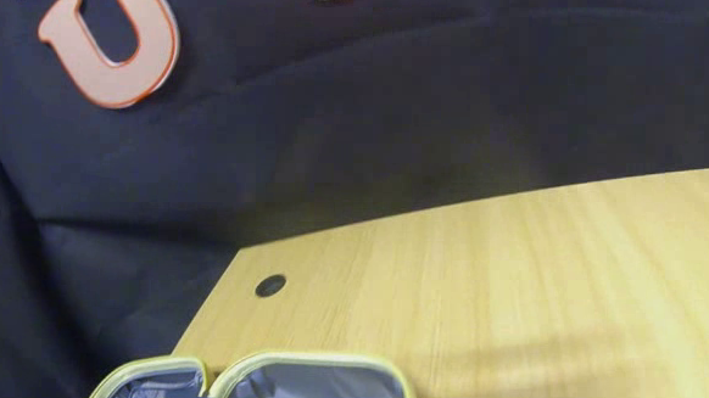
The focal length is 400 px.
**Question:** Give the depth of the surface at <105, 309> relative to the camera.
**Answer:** 717 millimetres

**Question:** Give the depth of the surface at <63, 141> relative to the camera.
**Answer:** 562 millimetres

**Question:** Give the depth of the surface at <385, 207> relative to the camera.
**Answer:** 595 millimetres

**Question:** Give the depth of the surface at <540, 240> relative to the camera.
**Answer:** 462 millimetres

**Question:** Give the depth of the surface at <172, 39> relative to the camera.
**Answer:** 447 millimetres

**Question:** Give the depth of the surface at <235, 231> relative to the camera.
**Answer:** 665 millimetres

